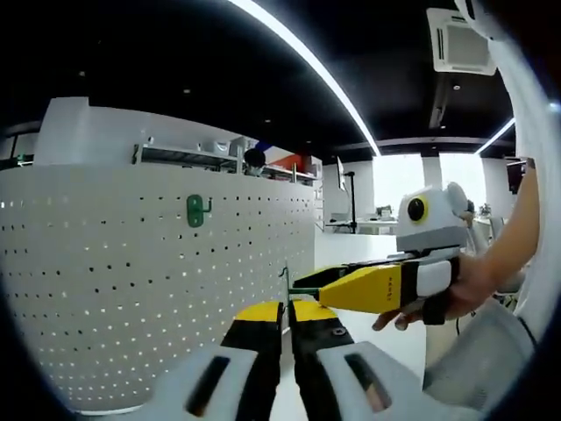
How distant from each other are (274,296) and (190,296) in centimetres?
19.9

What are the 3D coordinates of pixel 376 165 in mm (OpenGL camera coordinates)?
(2809, 1477, -4934)

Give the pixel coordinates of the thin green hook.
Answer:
(299,290)

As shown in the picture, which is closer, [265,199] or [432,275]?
[432,275]

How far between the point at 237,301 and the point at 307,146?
4973mm

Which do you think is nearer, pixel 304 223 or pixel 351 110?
pixel 304 223

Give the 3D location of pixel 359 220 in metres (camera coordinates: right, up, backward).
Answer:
(1.563, -0.123, -3.549)

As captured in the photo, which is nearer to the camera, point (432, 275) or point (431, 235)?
point (432, 275)

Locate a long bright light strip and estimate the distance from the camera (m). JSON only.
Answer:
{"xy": [313, 62], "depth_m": 1.498}

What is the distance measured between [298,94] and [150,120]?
2.37 meters

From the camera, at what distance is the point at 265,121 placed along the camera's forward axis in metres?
3.34

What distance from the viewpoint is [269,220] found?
1.186ft

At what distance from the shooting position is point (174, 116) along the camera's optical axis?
7.459ft

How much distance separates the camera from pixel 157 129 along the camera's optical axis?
6.748ft

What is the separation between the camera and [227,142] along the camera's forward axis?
2.60 meters

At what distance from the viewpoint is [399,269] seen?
3.74 inches

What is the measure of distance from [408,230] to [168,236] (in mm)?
278

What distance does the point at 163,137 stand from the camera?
2159mm

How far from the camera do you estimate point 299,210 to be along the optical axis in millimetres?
448

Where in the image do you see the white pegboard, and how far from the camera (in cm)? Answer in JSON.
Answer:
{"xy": [131, 281], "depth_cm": 15.6}
